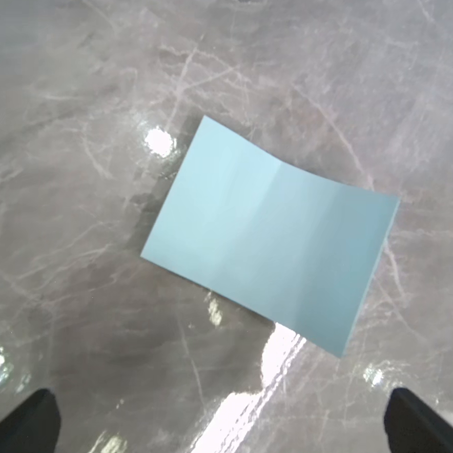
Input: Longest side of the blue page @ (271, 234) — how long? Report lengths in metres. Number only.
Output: 0.074
